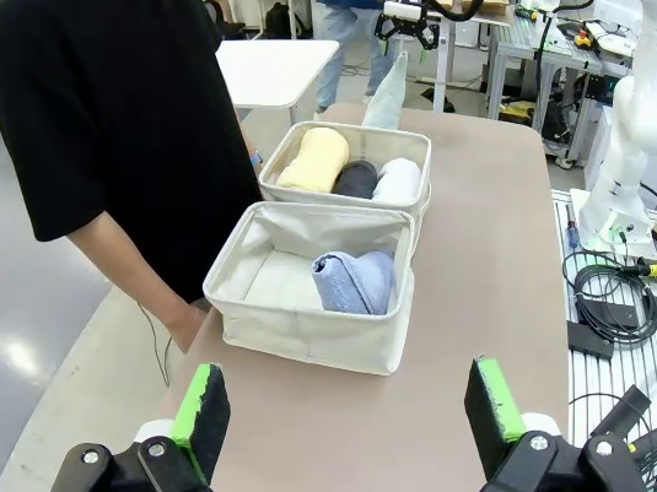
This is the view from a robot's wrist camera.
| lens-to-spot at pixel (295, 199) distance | 29.1 inches. |
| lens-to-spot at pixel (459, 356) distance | 25.4 inches. |
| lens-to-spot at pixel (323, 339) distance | 23.9 inches. |
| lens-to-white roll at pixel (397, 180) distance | 31.1 inches. |
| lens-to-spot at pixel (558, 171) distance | 89.1 inches. |
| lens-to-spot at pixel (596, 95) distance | 79.6 inches. |
